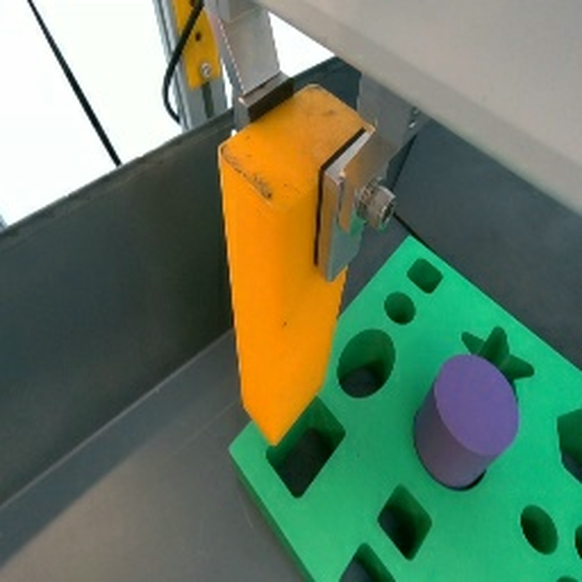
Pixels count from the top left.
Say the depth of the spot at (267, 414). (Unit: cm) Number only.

21.1

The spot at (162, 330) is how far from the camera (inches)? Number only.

12.5

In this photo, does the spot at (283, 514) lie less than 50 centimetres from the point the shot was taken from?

yep

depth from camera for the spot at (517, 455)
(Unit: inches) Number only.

9.8

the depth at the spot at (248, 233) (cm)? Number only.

13.2

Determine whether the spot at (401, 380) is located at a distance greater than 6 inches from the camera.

yep

